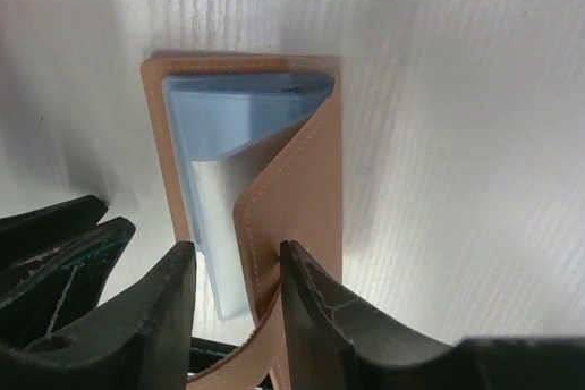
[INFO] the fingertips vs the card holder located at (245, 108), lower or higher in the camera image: lower
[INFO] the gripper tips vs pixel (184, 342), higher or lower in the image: higher
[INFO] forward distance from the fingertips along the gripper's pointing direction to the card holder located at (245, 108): 6.5 centimeters
